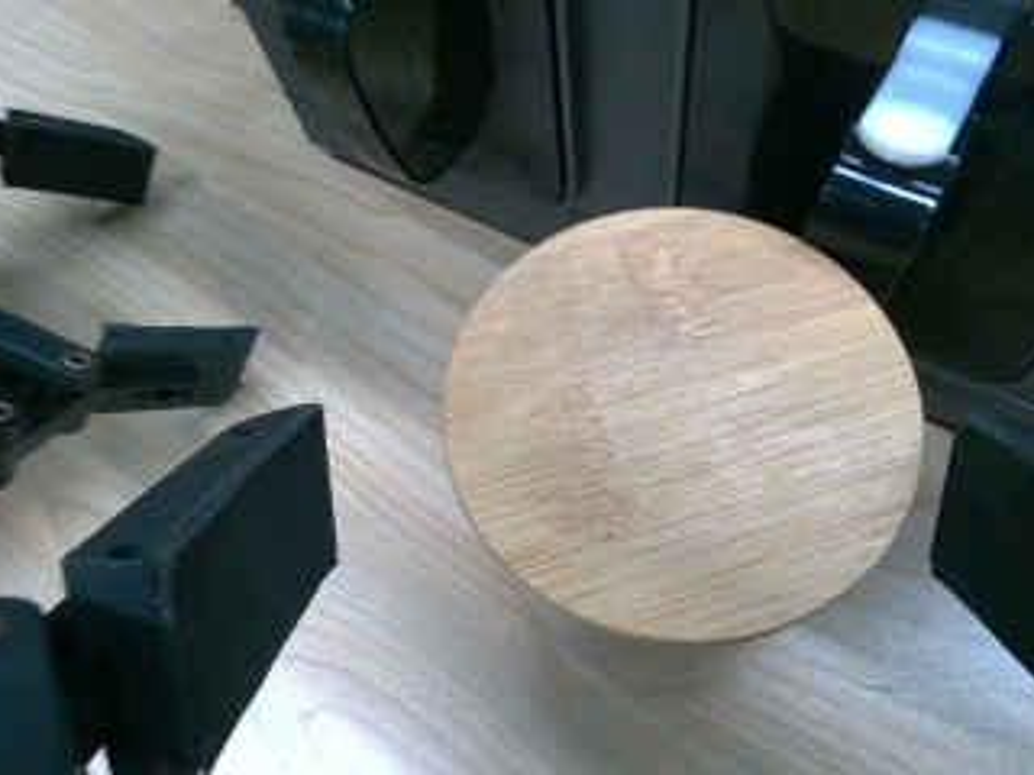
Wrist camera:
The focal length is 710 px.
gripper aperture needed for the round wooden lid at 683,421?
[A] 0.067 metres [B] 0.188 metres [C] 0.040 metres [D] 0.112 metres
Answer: A
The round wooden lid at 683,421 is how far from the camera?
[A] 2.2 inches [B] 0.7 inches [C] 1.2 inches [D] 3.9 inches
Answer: D
